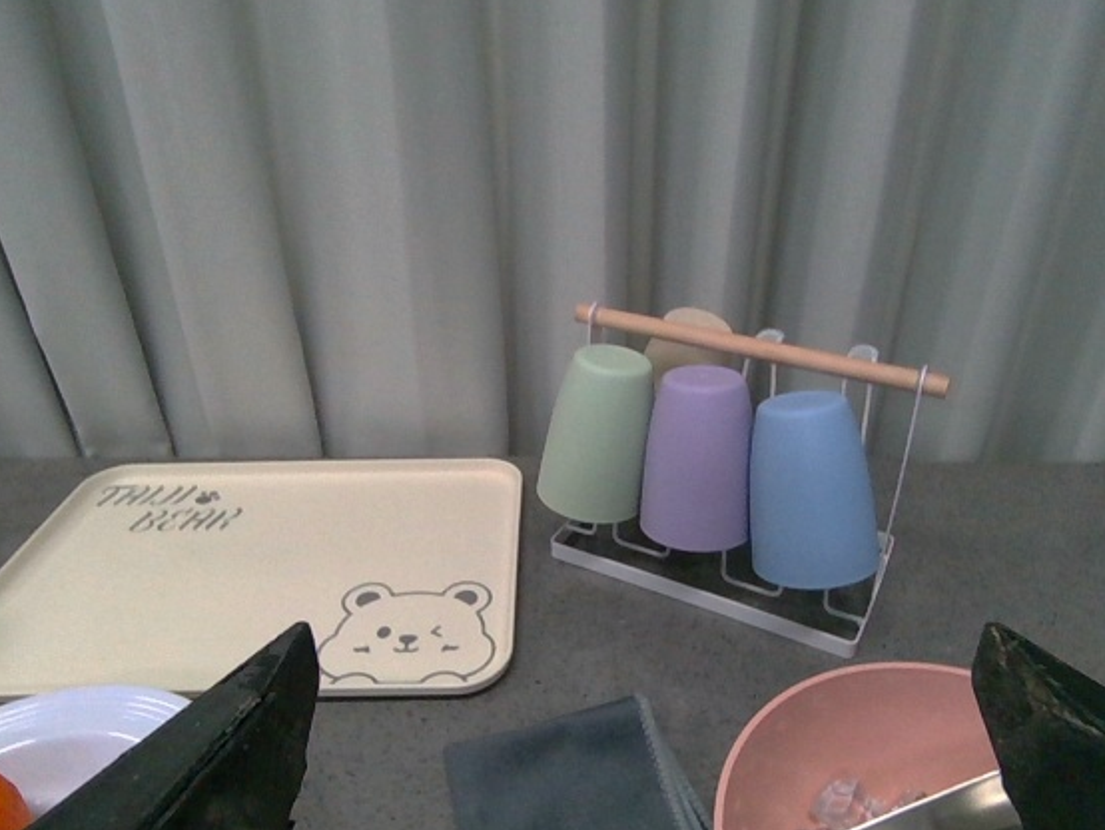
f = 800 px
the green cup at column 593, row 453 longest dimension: 12.3 cm
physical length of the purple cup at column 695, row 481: 12.1 cm
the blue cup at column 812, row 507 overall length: 12.1 cm
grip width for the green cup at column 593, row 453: 6.8 cm
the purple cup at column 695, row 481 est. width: 6.5 cm
